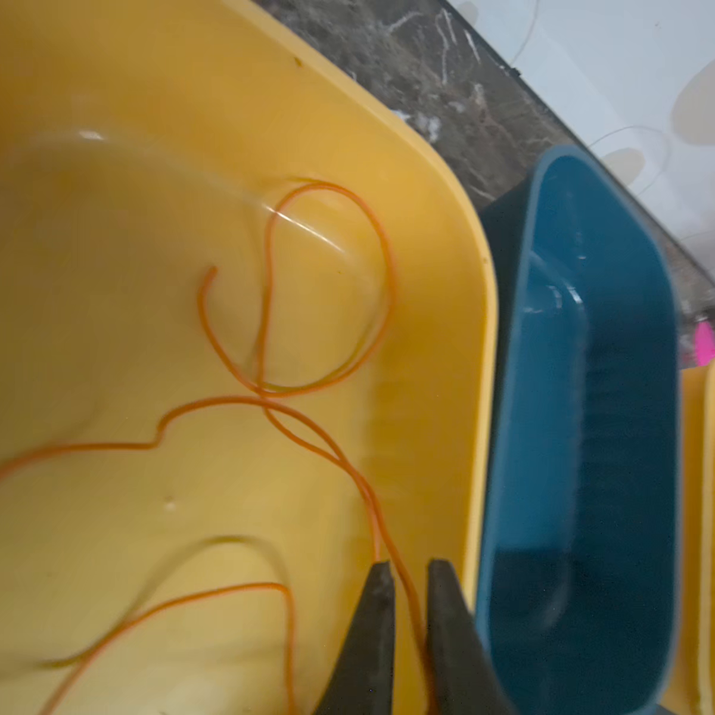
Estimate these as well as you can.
Against the glossy yellow tray seen at (74, 145), is the blue tray seen at (575, 614) farther from or nearer to the camera? Reply farther or closer. Farther
In the picture, would the blue tray seen at (575, 614) be moved right or left to get to the glossy yellow tray seen at (74, 145)? Left
relative to the glossy yellow tray seen at (74, 145), is the blue tray seen at (575, 614) down or up in the photo Down
